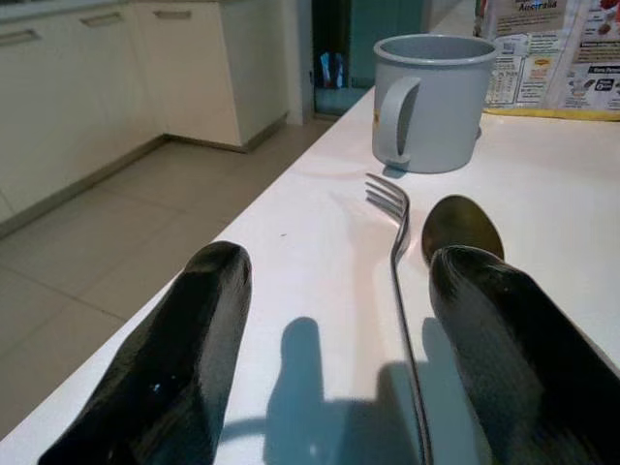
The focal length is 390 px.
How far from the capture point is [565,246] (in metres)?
0.208

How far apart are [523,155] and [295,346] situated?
9.37 inches

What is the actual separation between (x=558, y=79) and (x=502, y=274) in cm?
33.6

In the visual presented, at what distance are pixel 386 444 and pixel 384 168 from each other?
199mm

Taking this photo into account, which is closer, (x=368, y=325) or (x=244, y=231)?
(x=368, y=325)

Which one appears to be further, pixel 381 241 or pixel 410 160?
pixel 410 160

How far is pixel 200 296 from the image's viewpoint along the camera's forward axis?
0.071 metres

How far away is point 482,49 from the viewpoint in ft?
0.874

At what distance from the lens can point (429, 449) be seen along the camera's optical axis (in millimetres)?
129

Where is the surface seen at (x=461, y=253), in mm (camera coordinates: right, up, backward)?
(37, -6, -95)

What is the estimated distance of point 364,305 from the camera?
18.2 cm

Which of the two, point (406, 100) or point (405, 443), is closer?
point (405, 443)

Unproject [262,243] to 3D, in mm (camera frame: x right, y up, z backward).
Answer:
(-27, -8, -224)

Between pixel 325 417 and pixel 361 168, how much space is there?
0.628 ft

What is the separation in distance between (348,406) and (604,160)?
0.887ft

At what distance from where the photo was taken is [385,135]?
0.252m

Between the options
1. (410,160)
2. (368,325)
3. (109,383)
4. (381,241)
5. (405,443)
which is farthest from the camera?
(410,160)

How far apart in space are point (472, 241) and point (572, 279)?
0.161 feet

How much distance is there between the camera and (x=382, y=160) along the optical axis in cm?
29.3

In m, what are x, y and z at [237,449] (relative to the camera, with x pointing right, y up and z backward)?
(-0.024, -0.074, -0.132)

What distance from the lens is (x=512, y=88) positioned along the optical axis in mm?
349

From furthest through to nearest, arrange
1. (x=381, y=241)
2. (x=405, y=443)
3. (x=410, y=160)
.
(x=410, y=160) > (x=381, y=241) > (x=405, y=443)

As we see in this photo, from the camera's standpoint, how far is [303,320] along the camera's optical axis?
0.177 m
